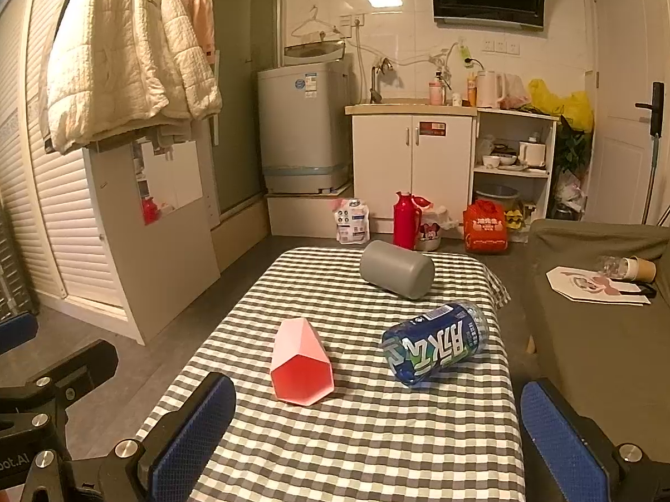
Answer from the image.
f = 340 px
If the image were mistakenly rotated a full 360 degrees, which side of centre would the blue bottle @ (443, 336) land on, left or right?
right
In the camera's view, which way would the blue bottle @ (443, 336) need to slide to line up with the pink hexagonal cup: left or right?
left
